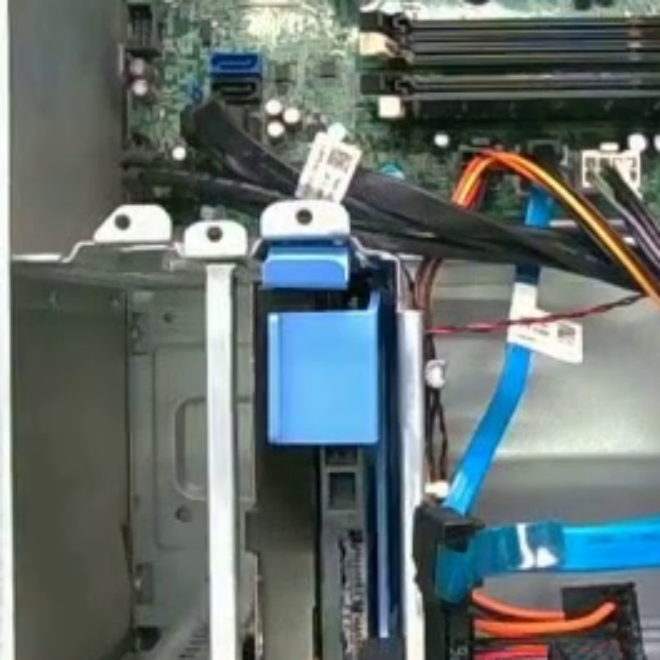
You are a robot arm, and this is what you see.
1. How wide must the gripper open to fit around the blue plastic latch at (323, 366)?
0.8 in
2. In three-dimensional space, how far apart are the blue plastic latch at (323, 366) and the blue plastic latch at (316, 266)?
0.8 in
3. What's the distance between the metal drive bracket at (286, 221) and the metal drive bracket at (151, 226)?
1.0 in
